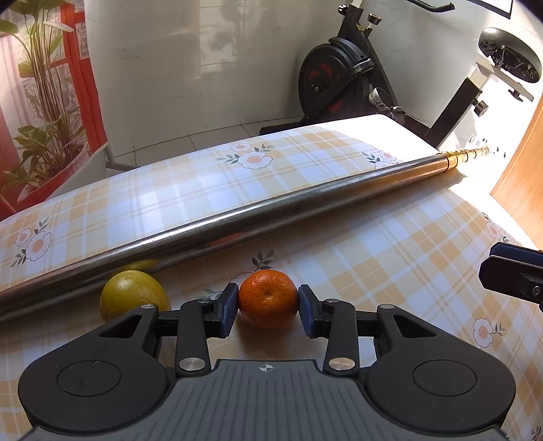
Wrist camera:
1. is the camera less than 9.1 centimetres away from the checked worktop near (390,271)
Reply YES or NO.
NO
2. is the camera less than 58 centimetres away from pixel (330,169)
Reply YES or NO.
YES
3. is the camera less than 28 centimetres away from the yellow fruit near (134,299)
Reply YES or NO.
YES
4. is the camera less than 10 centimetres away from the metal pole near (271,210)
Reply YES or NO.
NO
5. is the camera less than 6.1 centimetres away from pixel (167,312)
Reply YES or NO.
NO
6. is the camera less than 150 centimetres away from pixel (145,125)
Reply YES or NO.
YES
